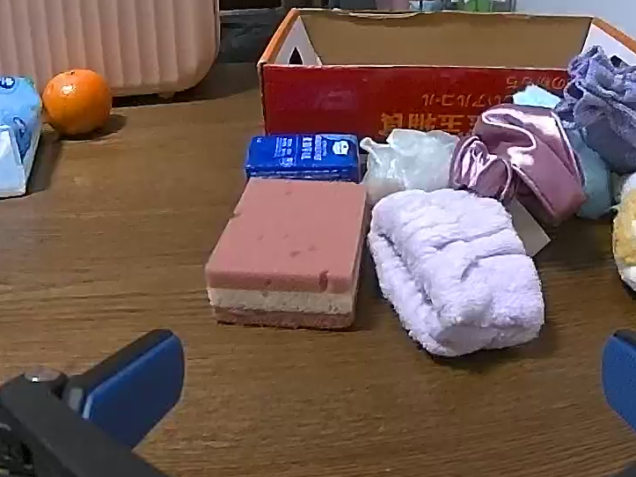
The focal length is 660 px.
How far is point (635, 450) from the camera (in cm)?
23.3
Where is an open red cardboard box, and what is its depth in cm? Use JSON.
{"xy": [426, 102], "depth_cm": 47.4}
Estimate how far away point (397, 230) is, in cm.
30.3
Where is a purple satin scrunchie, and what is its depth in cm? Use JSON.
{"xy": [522, 159], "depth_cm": 32.7}
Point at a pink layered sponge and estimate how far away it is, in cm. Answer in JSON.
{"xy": [287, 262], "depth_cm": 29.8}
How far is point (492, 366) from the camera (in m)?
0.28
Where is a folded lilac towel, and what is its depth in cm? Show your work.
Position in the image: (456, 274)
Endpoints: (377, 283), (530, 256)
Span in the image = √((530 - 377)² + (283 - 256)²) = 155 px
Physical span ≈ 7.0 cm
Depth = focal length · physical span / span in the image = 660 · 7.0 / 155 = 29.8 cm
